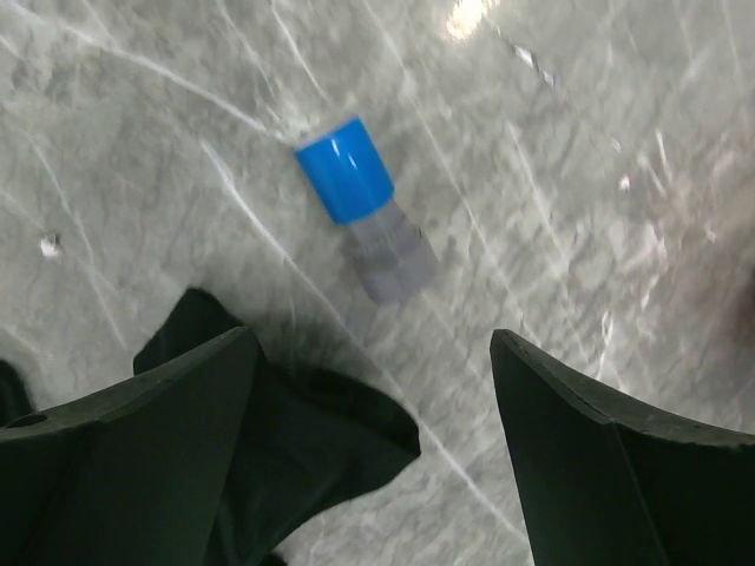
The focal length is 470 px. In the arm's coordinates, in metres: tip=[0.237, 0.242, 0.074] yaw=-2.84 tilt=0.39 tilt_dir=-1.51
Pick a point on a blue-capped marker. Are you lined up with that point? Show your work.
Blue-capped marker: at (392, 256)
Spot straight below the gripper: (364, 283)
Offset right in the picture ≈ 0.011 m
Offset up in the picture ≈ 0.011 m
Picture right, in the arm's axes = (cos(yaw), sin(yaw)) = (cos(-2.84), sin(-2.84)) = (-0.955, -0.297)
Picture up, in the arm's axes = (-sin(yaw), cos(yaw)) = (0.297, -0.955)
Move = offset right * picture right + offset up * picture up = 0.011 * (-0.955, -0.297) + 0.011 * (0.297, -0.955) = (-0.007, -0.014) m
Target = tip + move = (0.237, 0.242) + (-0.007, -0.014) = (0.230, 0.228) m
Distance to move = sqrt((-0.007)^2 + (-0.014)^2) = 0.016 m
Lined up (within 0.02 m)? 0.016 < 0.02, so yes
